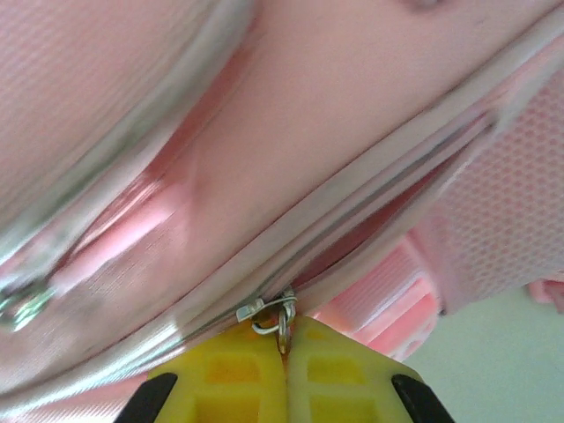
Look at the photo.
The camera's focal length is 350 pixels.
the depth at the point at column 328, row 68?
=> approx. 8.0 cm
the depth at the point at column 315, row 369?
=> approx. 7.0 cm
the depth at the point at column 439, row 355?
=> approx. 17.2 cm
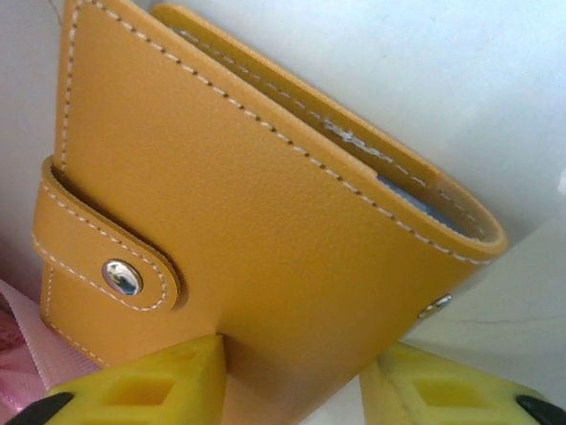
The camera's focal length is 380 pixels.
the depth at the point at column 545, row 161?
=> approx. 6.0 cm
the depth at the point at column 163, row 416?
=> approx. 5.8 cm
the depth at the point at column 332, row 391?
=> approx. 8.6 cm
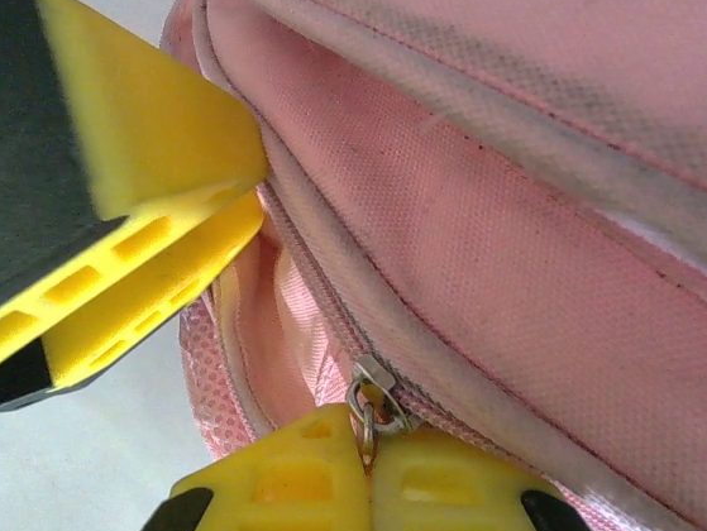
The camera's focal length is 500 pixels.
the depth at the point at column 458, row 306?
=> approx. 7.4 cm
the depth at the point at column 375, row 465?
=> approx. 7.0 cm
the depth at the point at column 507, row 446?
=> approx. 6.8 cm
